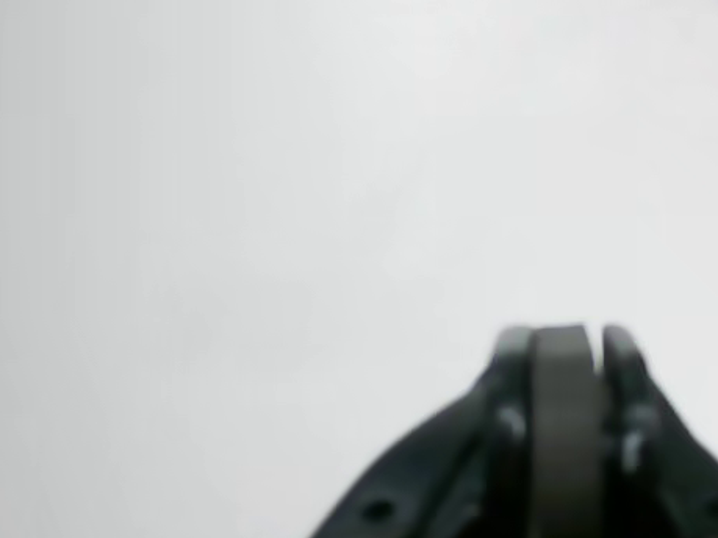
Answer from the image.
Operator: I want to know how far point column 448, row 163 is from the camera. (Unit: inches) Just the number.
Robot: 8
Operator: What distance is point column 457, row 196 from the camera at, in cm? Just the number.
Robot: 21
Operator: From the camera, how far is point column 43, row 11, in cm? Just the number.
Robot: 27
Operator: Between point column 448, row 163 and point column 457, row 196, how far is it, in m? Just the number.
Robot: 0.01
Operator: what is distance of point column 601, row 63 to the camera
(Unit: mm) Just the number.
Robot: 219
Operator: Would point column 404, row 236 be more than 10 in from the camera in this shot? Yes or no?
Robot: No
